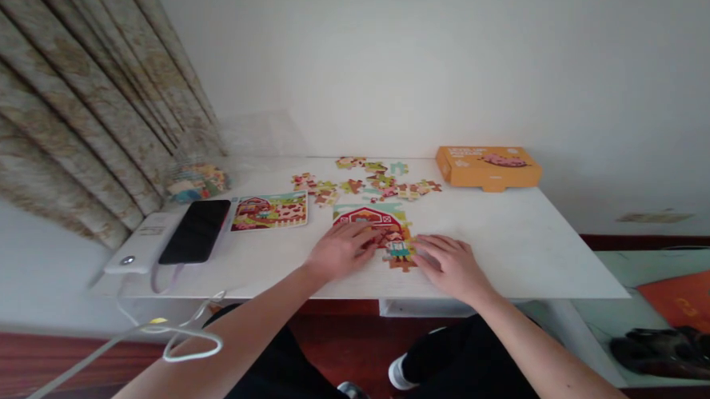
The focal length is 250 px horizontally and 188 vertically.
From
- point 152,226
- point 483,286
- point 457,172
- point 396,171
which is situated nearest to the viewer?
point 483,286

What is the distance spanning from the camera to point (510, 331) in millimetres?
376

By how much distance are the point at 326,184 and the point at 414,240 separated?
27.4 centimetres

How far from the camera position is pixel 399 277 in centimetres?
47.1

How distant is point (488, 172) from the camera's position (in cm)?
60.6

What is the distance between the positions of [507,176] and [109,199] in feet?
2.672

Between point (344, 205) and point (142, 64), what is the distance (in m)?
0.508

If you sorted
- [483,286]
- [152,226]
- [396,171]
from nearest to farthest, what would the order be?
[483,286]
[152,226]
[396,171]

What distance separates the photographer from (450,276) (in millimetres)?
430

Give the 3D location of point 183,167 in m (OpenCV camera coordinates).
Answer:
(-0.392, -0.099, 0.568)

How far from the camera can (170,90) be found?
0.475 meters

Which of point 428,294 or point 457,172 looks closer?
point 428,294

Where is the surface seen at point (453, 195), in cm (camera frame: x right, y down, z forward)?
(24.0, -1.7, 60.7)

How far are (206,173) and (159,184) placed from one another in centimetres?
9.3

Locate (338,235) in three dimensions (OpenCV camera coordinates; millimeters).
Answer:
(-28, 81, 458)

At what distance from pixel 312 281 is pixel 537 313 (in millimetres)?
647

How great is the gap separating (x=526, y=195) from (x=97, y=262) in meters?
0.898

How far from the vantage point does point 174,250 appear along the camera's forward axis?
578mm

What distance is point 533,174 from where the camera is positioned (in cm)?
62.0

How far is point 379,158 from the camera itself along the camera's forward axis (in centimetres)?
71.8

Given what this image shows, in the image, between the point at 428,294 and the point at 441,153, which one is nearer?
the point at 428,294

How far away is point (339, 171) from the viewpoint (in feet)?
2.189
